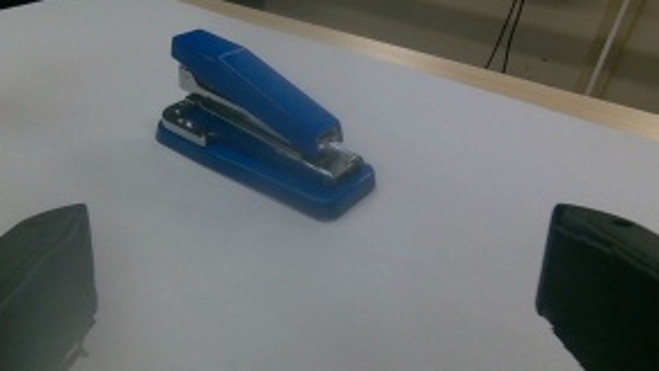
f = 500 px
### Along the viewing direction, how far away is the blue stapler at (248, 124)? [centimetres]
27.5 cm

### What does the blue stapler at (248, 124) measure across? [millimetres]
57 mm

